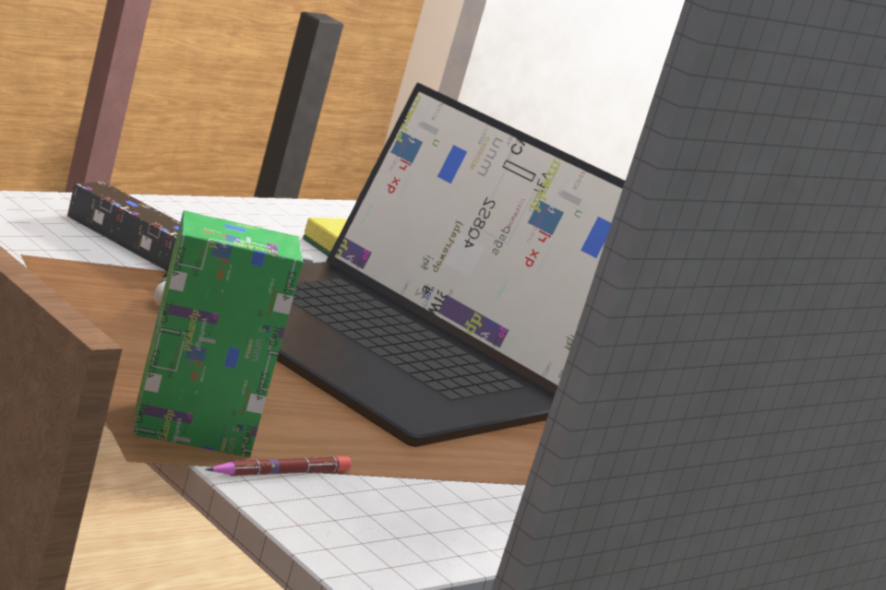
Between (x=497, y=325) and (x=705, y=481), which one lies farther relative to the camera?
(x=497, y=325)

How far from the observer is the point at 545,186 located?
173.9 centimetres

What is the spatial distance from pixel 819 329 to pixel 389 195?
0.745 m

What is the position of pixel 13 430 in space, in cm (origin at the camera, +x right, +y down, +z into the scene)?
(-25.4, 8.0, 101.7)

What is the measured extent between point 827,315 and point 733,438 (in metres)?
0.107

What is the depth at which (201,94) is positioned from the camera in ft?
16.116

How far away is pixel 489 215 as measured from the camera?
1768 millimetres

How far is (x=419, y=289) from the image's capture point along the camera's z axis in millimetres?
1795

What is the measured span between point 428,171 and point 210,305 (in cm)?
53.2

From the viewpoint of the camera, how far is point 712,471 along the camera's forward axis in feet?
3.828

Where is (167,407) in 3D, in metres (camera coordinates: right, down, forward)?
(-0.218, 0.089, 1.360)

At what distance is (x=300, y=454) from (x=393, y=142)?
0.530m

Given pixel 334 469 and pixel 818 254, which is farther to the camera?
pixel 334 469

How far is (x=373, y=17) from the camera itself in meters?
5.233

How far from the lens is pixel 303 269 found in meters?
1.821

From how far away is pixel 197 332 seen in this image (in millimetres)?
1342
